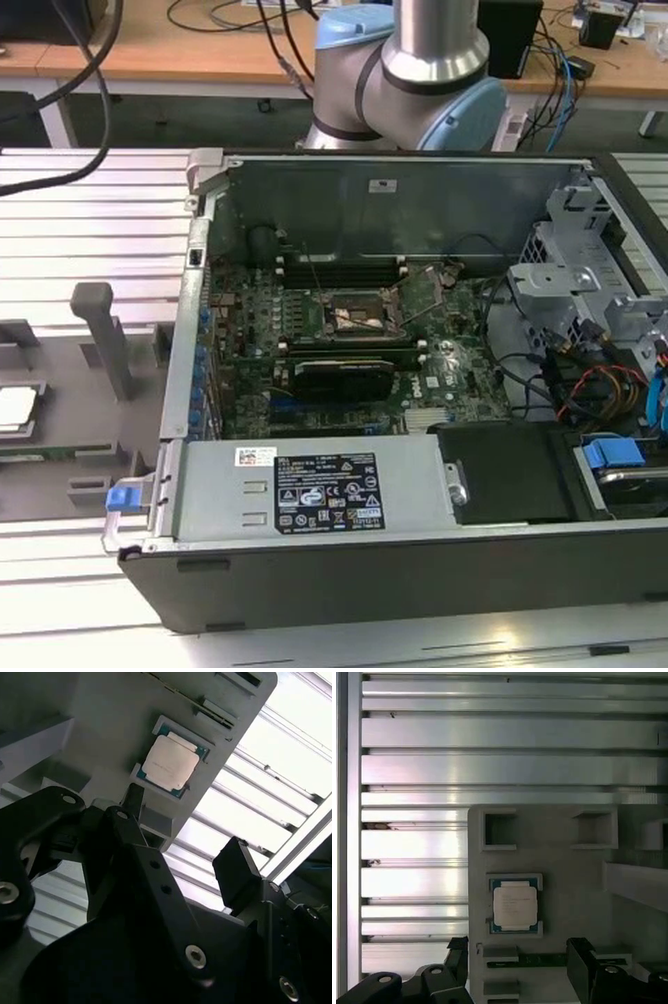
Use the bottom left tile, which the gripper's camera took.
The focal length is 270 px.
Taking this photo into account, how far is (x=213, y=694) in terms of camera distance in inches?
9.11

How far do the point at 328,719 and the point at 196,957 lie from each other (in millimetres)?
269

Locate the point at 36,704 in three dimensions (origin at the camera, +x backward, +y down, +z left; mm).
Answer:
(-241, -118, 115)

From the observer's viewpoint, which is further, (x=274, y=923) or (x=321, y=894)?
(x=321, y=894)

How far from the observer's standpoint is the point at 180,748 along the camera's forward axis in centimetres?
24.2

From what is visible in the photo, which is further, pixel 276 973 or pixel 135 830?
pixel 135 830

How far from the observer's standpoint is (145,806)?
0.944 feet

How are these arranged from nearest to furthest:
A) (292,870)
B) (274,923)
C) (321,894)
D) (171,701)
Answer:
(274,923)
(171,701)
(292,870)
(321,894)

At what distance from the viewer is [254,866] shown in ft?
0.43

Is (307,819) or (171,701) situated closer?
(171,701)

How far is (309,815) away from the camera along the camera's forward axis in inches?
11.65

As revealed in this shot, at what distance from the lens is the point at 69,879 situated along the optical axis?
1.156ft

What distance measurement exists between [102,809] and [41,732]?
0.380ft

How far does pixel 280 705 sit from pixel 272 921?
221mm

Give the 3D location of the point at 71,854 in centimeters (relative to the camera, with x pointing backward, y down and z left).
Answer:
(-10.1, 0.6, 3.5)

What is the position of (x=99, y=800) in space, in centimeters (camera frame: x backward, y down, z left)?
(-12.5, -1.7, 3.0)

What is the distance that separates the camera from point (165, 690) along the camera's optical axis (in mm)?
232

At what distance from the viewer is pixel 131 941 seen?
70 mm

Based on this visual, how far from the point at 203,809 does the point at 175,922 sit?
23.7 cm

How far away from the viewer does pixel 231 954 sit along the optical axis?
0.250ft

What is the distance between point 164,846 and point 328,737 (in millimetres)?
186

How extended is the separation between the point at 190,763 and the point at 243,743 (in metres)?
0.06

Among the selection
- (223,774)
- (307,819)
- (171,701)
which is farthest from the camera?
(307,819)
